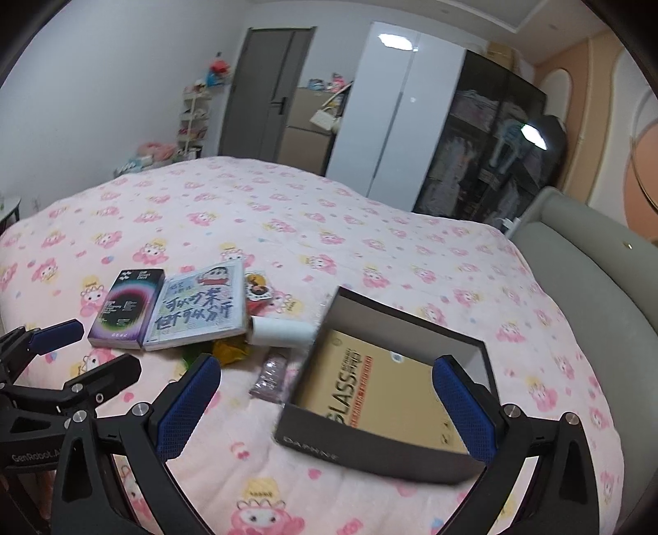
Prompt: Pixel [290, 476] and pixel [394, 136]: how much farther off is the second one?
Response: About 1.470 m.

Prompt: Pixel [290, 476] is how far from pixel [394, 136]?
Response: About 2.096 m.

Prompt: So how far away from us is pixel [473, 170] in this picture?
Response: Depth: 1.656 m.

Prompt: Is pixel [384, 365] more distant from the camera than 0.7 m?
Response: No.

